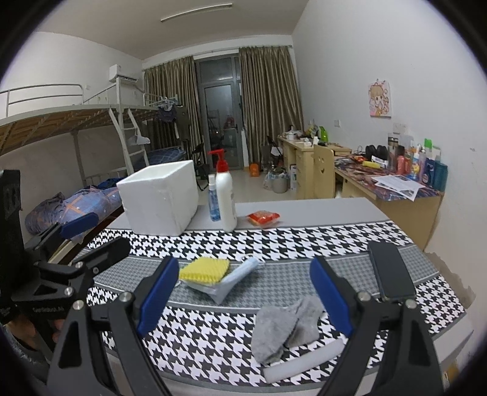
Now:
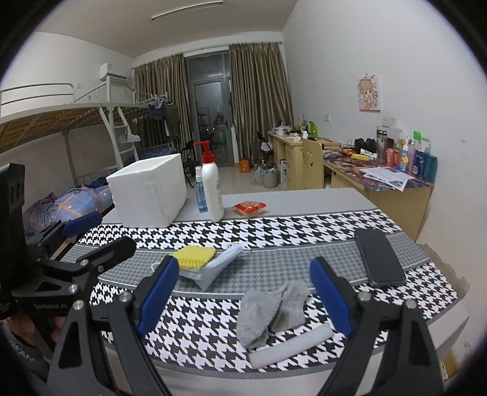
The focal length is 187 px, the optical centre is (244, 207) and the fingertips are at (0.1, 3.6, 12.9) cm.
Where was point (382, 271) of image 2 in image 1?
[394, 285]
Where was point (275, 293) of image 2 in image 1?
[290, 309]
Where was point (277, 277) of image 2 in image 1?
[291, 292]
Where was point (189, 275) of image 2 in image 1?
[204, 289]
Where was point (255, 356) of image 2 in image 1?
[269, 371]
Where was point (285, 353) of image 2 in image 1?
[298, 368]
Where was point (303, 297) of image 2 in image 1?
[318, 313]
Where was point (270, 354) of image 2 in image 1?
[284, 368]
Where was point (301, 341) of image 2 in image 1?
[314, 356]
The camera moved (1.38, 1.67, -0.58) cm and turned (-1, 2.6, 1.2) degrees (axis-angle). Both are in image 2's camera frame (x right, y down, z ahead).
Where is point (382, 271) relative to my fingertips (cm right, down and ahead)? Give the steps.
Match in image 1: (394, 285)
Lens distortion: too large to triangulate
Depth ~ 23.5 cm
Right of the camera ~ 23.2 cm
Down from the camera ~ 10.6 cm
Offset = (right, down, depth) - fingertips = (23.2, 10.6, 23.5) - (0.1, 3.6, 12.9) = (23.1, 7.0, 10.6) cm
Between the fingers? no
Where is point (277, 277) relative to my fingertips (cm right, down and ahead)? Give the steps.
Match in image 1: (291, 292)
Lens distortion: too large to triangulate
Depth ~ 28.5 cm
Right of the camera ~ 5.3 cm
Down from the camera ~ 11.3 cm
Offset = (right, down, depth) - fingertips = (5.3, 11.3, 28.5) - (0.1, 3.6, 12.9) = (5.2, 7.7, 15.6) cm
Between the fingers? no
